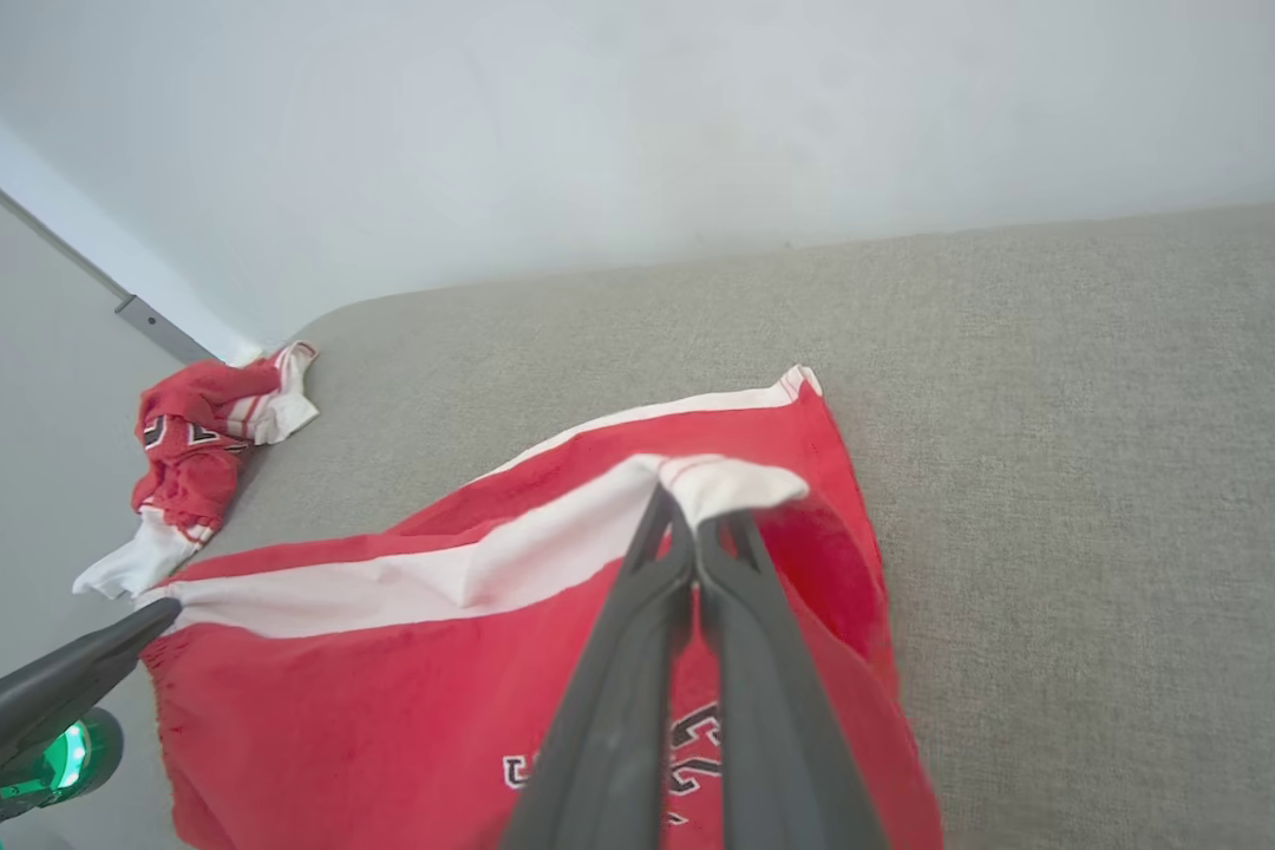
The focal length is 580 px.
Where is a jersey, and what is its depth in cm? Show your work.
Position in the image: (203, 455)
Edge pixels: (136, 421), (232, 502)
Apparent size = √((232 − 136)² + (502 − 421)²) = 126 px
Physical size ≈ 9.7 cm
Depth = focal length × physical size / apparent size = 580 × 9.7 / 126 = 44.7 cm
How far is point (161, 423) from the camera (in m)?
0.411
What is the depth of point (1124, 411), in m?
0.247
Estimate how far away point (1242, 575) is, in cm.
19.6
